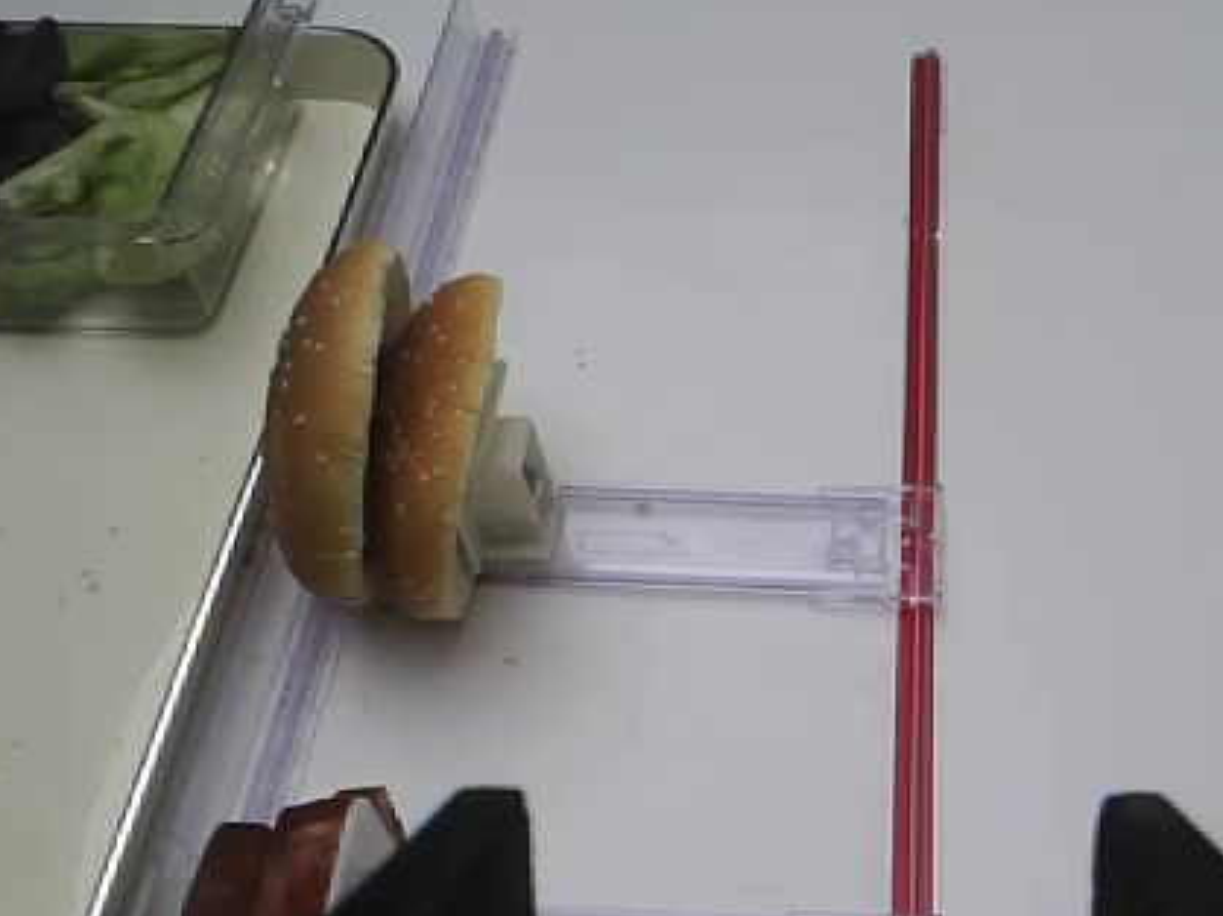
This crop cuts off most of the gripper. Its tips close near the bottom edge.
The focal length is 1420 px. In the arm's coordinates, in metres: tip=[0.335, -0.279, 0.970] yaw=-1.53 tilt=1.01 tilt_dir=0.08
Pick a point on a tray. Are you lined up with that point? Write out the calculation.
Tray: at (57, 475)
Where the gripper would land if lowered vertically: below the image
Gap right in the image: about -0.233 m
Gap up in the image: about 0.214 m
Image right, in the arm's axes = (cos(yaw), sin(yaw)) = (cos(-1.53), sin(-1.53)) = (0.041, -0.999)
Image up, in the arm's axes = (-sin(yaw), cos(yaw)) = (0.999, 0.041)
Move = gap right * image right + gap up * image up = -0.233 * (0.041, -0.999) + 0.214 * (0.999, 0.041) = (0.204, 0.242) m
Goal = tip + move = (0.335, -0.279) + (0.204, 0.242) = (0.539, -0.037) m
Length of the move = sqrt(0.204^2 + 0.242^2) = 0.317 m
Lined up (within 0.02 m)? 0.317 >= 0.02, so no
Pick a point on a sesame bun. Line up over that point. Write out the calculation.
Sesame bun: at (317, 446)
Where the gripper would land if lowered vertically: below the image
Gap right in the image: about -0.121 m
Gap up in the image: about 0.161 m
Image right, in the arm's axes = (cos(yaw), sin(yaw)) = (cos(-1.53), sin(-1.53)) = (0.041, -0.999)
Image up, in the arm's axes = (-sin(yaw), cos(yaw)) = (0.999, 0.041)
Move = gap right * image right + gap up * image up = -0.121 * (0.041, -0.999) + 0.161 * (0.999, 0.041) = (0.156, 0.127) m
Goal = tip + move = (0.335, -0.279) + (0.156, 0.127) = (0.491, -0.152) m
Length of the move = sqrt(0.156^2 + 0.127^2) = 0.201 m
Lined up before the move (within 0.02 m)? 0.201 >= 0.02, so no
